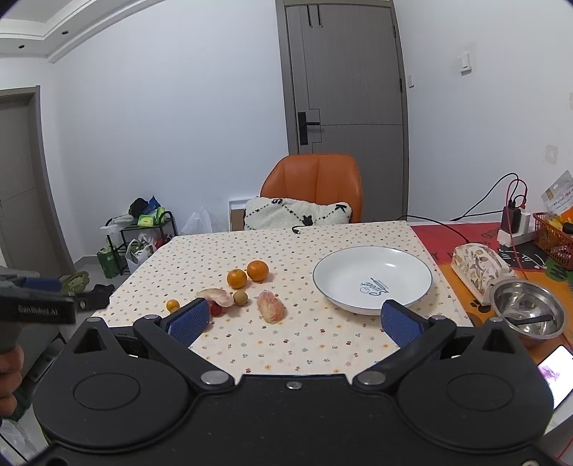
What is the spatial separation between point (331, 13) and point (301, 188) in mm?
1459

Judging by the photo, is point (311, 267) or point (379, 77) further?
point (379, 77)

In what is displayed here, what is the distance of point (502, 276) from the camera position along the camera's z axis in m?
0.353

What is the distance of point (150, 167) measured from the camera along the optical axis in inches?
76.78

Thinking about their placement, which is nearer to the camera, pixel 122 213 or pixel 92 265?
pixel 122 213

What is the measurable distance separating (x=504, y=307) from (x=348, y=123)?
68.06 inches

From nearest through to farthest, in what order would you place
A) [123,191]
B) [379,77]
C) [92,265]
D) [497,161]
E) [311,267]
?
[311,267], [497,161], [379,77], [123,191], [92,265]

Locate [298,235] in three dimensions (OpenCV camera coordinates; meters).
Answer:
(0.013, -0.004, 0.735)

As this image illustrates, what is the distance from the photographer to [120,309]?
0.451m

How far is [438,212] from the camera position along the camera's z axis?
145.4 cm

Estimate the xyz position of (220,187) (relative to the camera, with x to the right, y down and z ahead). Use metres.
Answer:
(-0.574, -0.384, 2.009)

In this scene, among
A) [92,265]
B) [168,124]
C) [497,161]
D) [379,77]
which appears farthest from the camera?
[92,265]

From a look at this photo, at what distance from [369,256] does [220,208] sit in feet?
5.684

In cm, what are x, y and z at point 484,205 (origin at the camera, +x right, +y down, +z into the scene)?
(84.8, -13.8, 96.7)

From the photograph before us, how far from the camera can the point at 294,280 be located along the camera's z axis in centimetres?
52.3

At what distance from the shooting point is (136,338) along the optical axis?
0.075m

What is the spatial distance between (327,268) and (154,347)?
1.470 feet

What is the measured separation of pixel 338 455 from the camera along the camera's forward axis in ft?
0.113

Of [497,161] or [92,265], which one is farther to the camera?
[92,265]

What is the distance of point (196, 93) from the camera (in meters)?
1.728

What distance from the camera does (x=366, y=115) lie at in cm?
175.5

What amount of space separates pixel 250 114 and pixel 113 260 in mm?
1764

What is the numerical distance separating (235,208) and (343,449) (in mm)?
2031
